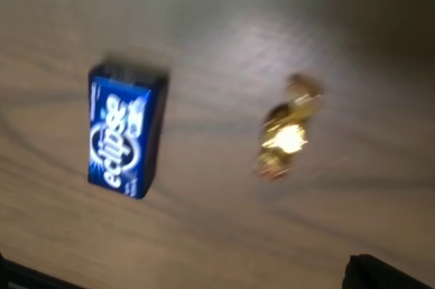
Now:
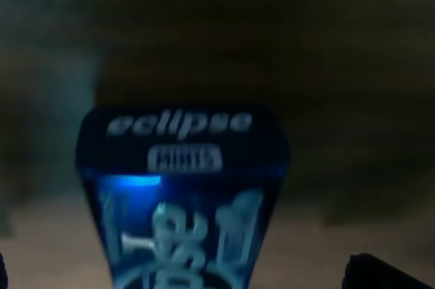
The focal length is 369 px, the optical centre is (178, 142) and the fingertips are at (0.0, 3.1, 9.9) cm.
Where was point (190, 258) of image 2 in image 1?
[118, 126]
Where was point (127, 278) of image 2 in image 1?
[95, 128]
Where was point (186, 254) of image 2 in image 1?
[117, 123]
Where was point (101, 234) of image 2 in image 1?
[89, 104]
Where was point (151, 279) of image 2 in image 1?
[103, 133]
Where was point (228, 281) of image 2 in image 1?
[132, 144]
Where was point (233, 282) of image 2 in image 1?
[134, 146]
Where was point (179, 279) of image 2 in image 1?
[114, 136]
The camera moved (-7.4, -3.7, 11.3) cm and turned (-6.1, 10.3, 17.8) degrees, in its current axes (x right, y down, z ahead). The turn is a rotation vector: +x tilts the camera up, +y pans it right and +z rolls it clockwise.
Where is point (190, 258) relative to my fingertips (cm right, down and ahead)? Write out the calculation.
Same point in image 1: (118, 126)
Lens distortion: small
Corrected for the turn = (118, 126) rotated by (6.1, -10.3, -17.8) degrees = (39, 116)
Shift in x = 39 - 190 = -151 px
Pixels from centre = 39 - 178 = -139 px
Depth = (focal length * move right - pixels from centre * move ahead) / shift = (369 * (-7.4) - (-139) * 11.3) / (-151) = (-2730.6 - (-1570.7)) / (-151) = -1159.9 / (-151) = 7.7 cm
Right of the camera = (x - centre x) * depth / focal length = (190 - 178) * 7.7 / 369 = 0.3 cm
Down from the camera = (y - centre y) * depth / focal length = (258 - 142) * 7.7 / 369 = 2.4 cm
From the fingertips = (right, down, depth) - fingertips = (0.3, 2.4, 7.7) - (0.0, 3.1, 9.9) = (0.3, -0.7, -2.2) cm
Would the fingertips close on that exact spot? maybe
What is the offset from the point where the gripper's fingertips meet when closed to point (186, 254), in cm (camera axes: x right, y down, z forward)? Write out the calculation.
Same point in image 1: (117, 123)
Lens distortion: small
Corrected for the turn = (117, 123) rotated by (6.1, -10.3, -17.8) degrees = (37, 113)
Shift in x = 37 - 186 = -149 px
Pixels from centre = 37 - 178 = -141 px
Depth = (focal length * move right - pixels from centre * move ahead) / shift = (369 * (-7.4) - (-141) * 11.3) / (-149) = (-2730.6 - (-1593.3)) / (-149) = -1137.3 / (-149) = 7.6 cm
Right of the camera = (x - centre x) * depth / focal length = (186 - 178) * 7.6 / 369 = 0.2 cm
Down from the camera = (y - centre y) * depth / focal length = (254 - 142) * 7.6 / 369 = 2.3 cm
From the fingertips = (right, down, depth) - fingertips = (0.2, 2.3, 7.6) - (0.0, 3.1, 9.9) = (0.2, -0.8, -2.3) cm
Would the fingertips close on that exact spot? maybe
